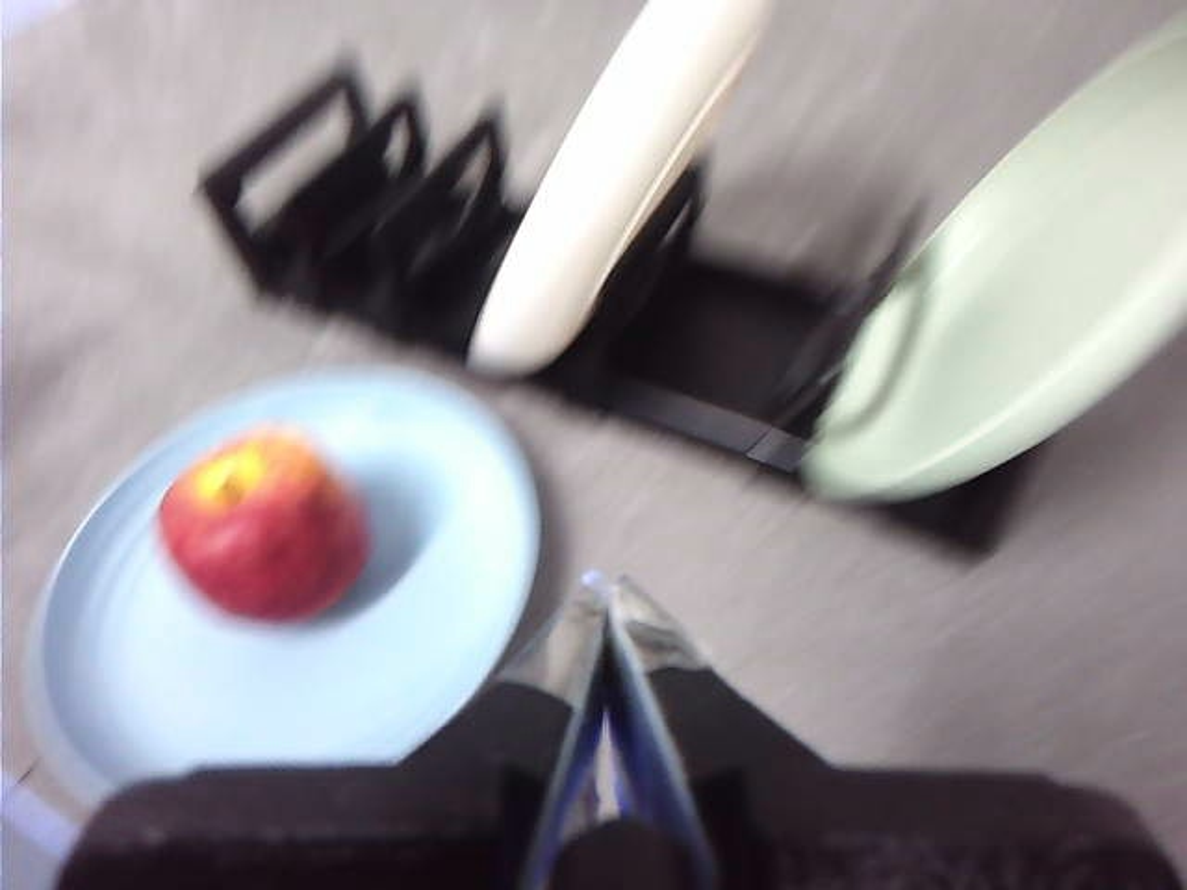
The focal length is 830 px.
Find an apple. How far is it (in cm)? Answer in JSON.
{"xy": [260, 523], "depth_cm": 30.0}
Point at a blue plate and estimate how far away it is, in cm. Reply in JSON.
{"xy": [399, 633], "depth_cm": 33.9}
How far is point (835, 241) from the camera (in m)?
0.467
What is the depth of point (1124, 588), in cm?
32.9
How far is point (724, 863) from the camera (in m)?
0.065
